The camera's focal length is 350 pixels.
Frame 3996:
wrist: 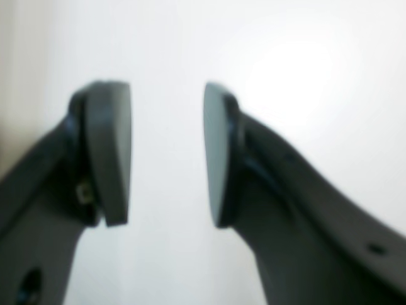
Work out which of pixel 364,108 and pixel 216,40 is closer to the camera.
Pixel 216,40.
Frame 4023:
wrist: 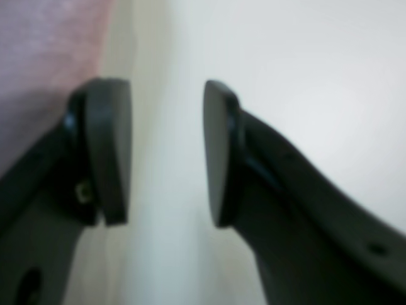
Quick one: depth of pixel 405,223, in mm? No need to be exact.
224 millimetres.
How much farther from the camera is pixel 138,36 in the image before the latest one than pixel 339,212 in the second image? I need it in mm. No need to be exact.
110 millimetres.
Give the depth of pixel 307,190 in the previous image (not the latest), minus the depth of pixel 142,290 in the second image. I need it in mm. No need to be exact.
-107 millimetres.
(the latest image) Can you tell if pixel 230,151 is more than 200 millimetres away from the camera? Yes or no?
No.
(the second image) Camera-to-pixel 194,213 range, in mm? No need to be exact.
186 millimetres.
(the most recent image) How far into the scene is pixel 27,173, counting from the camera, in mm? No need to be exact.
73 millimetres.
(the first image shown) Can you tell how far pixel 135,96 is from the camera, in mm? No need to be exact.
177 millimetres.
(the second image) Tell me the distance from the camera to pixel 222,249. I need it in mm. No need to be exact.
191 millimetres.
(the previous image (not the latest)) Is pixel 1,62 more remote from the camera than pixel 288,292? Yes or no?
Yes.
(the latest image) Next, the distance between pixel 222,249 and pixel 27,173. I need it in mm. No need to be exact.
136 millimetres.
